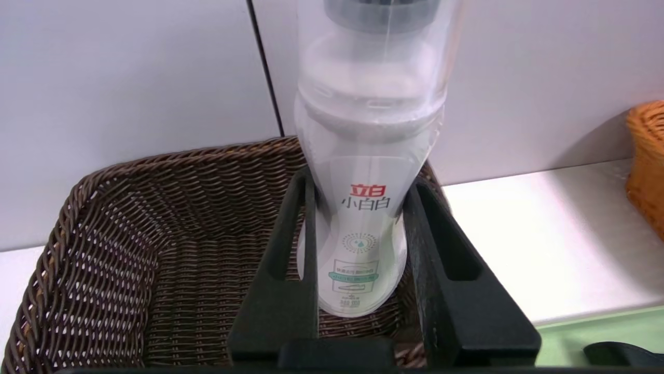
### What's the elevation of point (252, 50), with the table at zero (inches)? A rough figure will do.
8 inches

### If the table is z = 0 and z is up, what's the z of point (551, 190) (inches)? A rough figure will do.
0 inches

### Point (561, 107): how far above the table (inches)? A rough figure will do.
4 inches

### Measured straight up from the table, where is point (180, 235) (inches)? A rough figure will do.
1 inch

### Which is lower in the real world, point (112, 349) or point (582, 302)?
Point (582, 302)

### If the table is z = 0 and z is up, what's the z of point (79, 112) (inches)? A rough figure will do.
6 inches

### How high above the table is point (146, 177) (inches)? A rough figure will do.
4 inches

